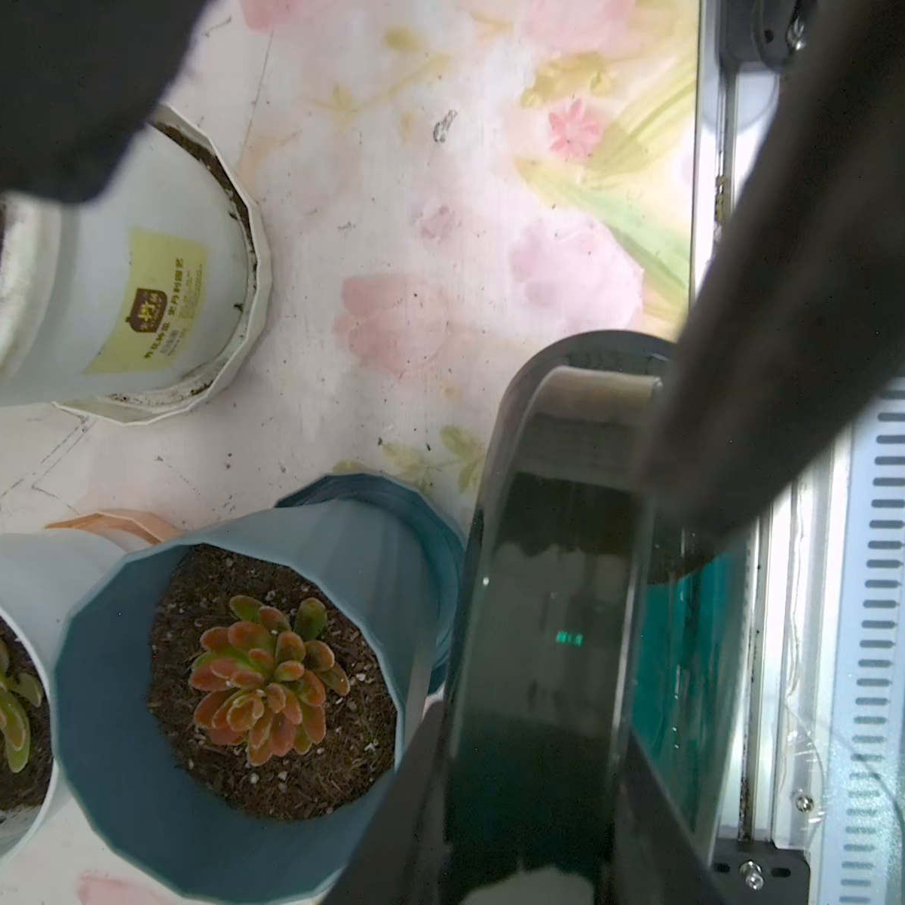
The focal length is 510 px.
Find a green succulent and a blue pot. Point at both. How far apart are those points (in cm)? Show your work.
Green succulent: pixel (263, 670), depth ~ 20.3 cm
Blue pot: pixel (404, 592), depth ~ 22.0 cm
Offset across the image ~ 5.8 cm
Depth offset = 22.0 - 20.3 = 1.7 cm
Total distance = sqrt(offset across the image**2 + depth offset**2) = sqrt(5.8**2 + 1.7**2) = 6.0 cm
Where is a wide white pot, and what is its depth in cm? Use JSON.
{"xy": [122, 322], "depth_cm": 20.8}
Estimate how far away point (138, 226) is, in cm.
20.3
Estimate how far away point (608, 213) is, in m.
0.277
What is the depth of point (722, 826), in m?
0.313
